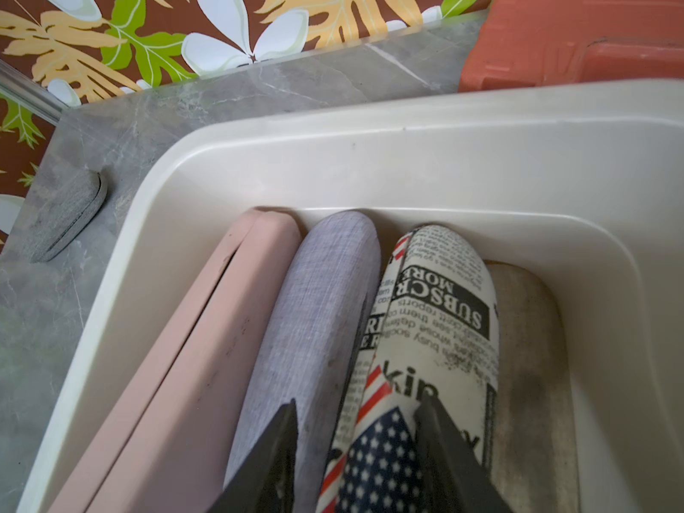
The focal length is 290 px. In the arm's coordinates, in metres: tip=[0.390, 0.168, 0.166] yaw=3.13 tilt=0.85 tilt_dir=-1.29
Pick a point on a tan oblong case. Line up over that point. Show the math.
Tan oblong case: pixel (526, 355)
Where the gripper would land: (350, 420)
Gap right in the picture: about 0.071 m
Gap up in the picture: about 0.021 m
Picture right, in the arm's axes = (cos(yaw), sin(yaw)) = (cos(3.13), sin(3.13)) = (-1.000, 0.012)
Picture up, in the arm's axes = (-sin(yaw), cos(yaw)) = (-0.012, -1.000)
Move = gap right * picture right + gap up * picture up = 0.071 * (-1.000, 0.012) + 0.021 * (-0.012, -1.000) = (-0.071, -0.020) m
Goal = tip + move = (0.390, 0.168) + (-0.071, -0.020) = (0.319, 0.148) m
Length of the move = sqrt((-0.071)^2 + (-0.020)^2) = 0.074 m
Lined up before the move (within 0.02 m)? 0.074 >= 0.02, so no
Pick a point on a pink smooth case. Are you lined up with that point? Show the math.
Pink smooth case: pixel (188, 355)
Where the gripper would land: (350, 420)
Gap right in the picture: about -0.071 m
Gap up in the picture: about 0.019 m
Picture right, in the arm's axes = (cos(yaw), sin(yaw)) = (cos(3.13), sin(3.13)) = (-1.000, 0.012)
Picture up, in the arm's axes = (-sin(yaw), cos(yaw)) = (-0.012, -1.000)
Move = gap right * picture right + gap up * picture up = -0.071 * (-1.000, 0.012) + 0.019 * (-0.012, -1.000) = (0.071, -0.020) m
Goal = tip + move = (0.390, 0.168) + (0.071, -0.020) = (0.461, 0.148) m
Length of the move = sqrt(0.071^2 + (-0.020)^2) = 0.074 m
Lined up (within 0.02 m)? 0.074 >= 0.02, so no
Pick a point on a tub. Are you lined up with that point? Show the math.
Tub: pixel (487, 163)
Where the gripper would land: (350, 420)
Gap right in the picture: about 0.053 m
Gap up in the picture: about 0.082 m
Picture right, in the arm's axes = (cos(yaw), sin(yaw)) = (cos(3.13), sin(3.13)) = (-1.000, 0.012)
Picture up, in the arm's axes = (-sin(yaw), cos(yaw)) = (-0.012, -1.000)
Move = gap right * picture right + gap up * picture up = 0.053 * (-1.000, 0.012) + 0.082 * (-0.012, -1.000) = (-0.054, -0.081) m
Goal = tip + move = (0.390, 0.168) + (-0.054, -0.081) = (0.336, 0.087) m
Length of the move = sqrt((-0.054)^2 + (-0.081)^2) = 0.097 m
Lined up (within 0.02 m)? 0.097 >= 0.02, so no
